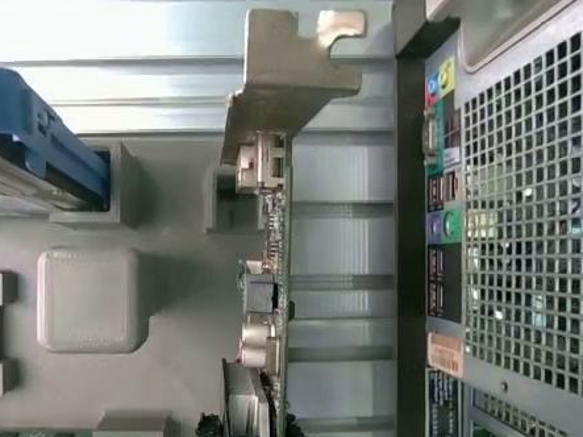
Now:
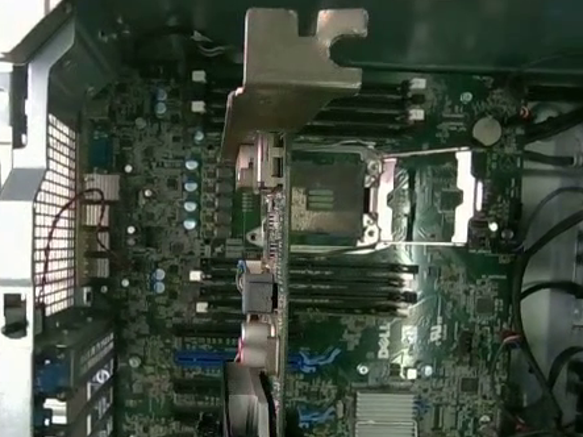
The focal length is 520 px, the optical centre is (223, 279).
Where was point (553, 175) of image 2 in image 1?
out of view
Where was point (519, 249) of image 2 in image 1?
out of view
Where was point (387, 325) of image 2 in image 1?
out of view
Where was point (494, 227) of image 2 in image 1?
out of view
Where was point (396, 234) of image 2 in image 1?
out of view
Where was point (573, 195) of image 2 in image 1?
out of view
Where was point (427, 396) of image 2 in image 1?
out of view
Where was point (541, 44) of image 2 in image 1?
out of view
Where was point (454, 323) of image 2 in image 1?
out of view
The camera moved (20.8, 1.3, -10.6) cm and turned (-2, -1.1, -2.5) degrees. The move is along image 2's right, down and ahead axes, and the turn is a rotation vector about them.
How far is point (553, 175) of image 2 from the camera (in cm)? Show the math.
Match in image 1: out of view, so can't triangulate
Depth by eye ≈ 37.5 cm
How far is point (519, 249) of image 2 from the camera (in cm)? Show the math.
Match in image 1: out of view, so can't triangulate
Depth by eye ≈ 35.3 cm
